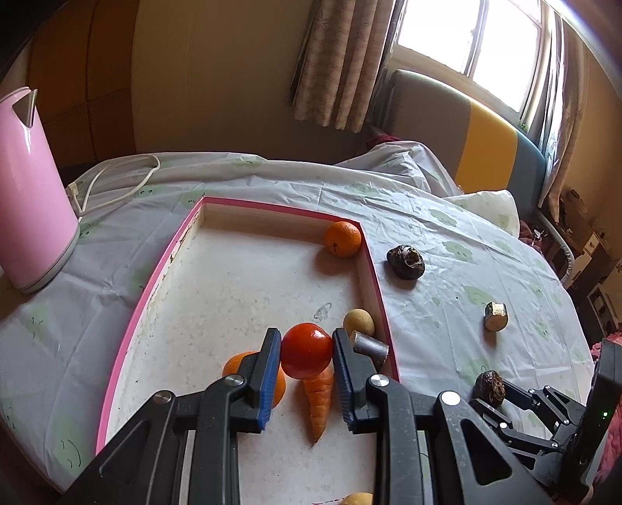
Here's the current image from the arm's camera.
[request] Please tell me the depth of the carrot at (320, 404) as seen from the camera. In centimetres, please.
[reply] approx. 14.0 centimetres
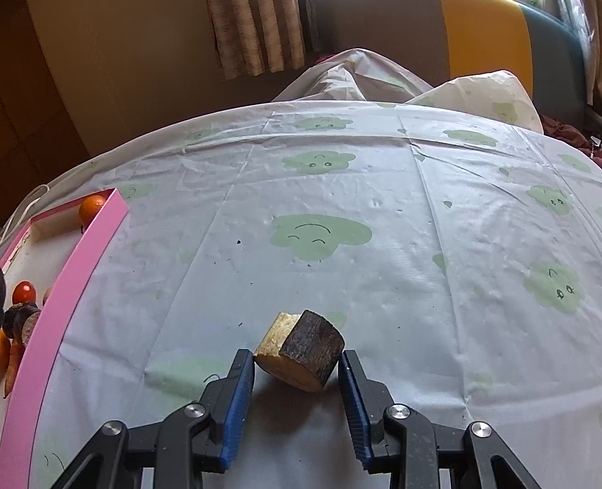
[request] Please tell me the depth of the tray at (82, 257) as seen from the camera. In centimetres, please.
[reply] approx. 18.6 centimetres
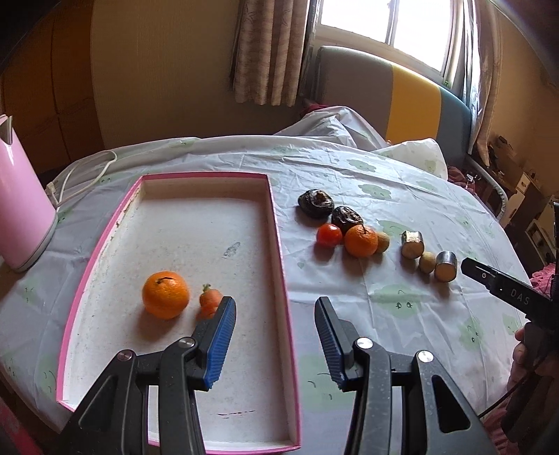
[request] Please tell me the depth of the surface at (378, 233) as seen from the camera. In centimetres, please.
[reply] approx. 24.2 centimetres
